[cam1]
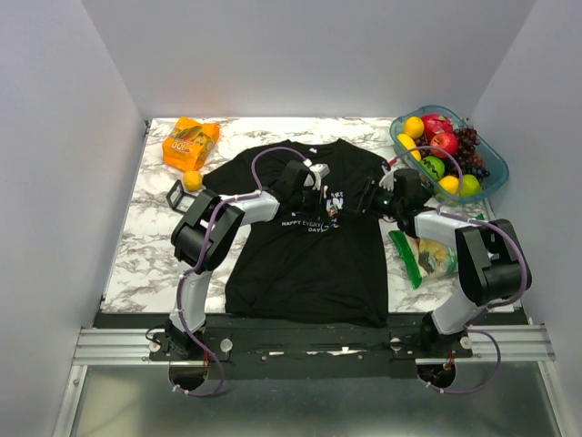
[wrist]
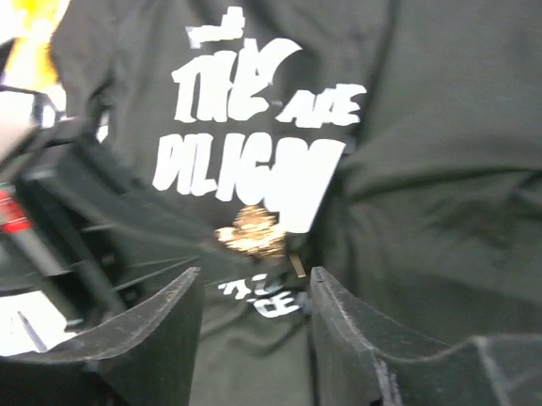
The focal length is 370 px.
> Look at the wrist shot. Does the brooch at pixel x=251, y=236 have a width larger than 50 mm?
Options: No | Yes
No
